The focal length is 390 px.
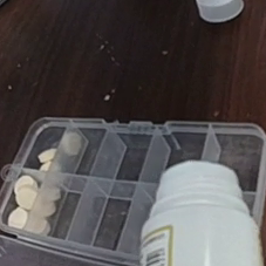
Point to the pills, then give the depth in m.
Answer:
[26,192], 0.197 m

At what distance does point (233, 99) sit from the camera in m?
0.194

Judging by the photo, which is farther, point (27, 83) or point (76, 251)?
point (27, 83)

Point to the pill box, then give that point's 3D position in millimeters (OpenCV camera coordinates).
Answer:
(213,145), at (36, 6, 174)

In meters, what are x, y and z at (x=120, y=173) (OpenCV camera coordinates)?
(-0.006, 0.020, 0.194)

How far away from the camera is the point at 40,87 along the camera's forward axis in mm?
264

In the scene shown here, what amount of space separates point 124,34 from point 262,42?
0.096 metres

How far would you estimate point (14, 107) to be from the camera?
263 mm

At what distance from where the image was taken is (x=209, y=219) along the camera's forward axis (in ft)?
0.305

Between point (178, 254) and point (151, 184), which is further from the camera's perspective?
point (151, 184)

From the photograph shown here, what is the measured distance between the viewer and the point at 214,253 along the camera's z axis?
0.284 ft

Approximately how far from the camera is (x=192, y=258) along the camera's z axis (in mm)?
86

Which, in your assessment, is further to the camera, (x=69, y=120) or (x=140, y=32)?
(x=140, y=32)

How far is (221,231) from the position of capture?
91 mm

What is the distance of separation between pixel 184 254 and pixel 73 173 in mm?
119

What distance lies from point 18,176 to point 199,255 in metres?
0.143

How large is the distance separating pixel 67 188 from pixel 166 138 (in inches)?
2.21

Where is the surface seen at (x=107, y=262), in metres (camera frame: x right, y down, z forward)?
(-0.012, 0.055, 0.163)

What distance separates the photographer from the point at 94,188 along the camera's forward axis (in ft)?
0.624
